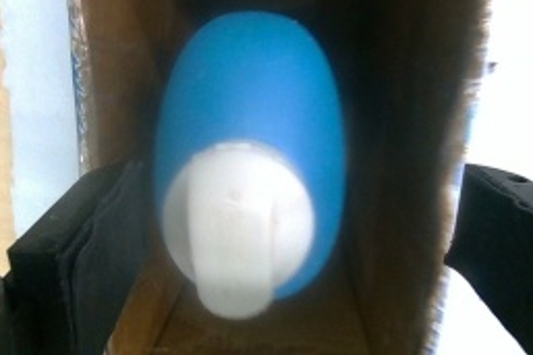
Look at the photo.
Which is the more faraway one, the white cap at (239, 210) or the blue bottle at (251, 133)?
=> the blue bottle
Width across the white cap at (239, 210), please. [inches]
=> 1.2 inches
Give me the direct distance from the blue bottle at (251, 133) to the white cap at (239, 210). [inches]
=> 1.1 inches
